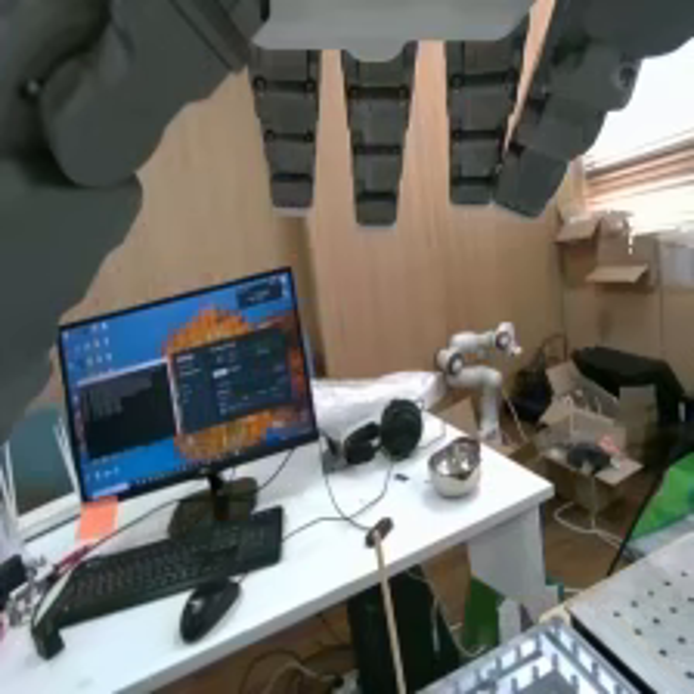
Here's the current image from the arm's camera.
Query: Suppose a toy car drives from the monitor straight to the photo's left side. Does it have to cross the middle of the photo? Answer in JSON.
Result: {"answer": "no"}
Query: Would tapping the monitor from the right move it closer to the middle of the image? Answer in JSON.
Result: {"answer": "no"}
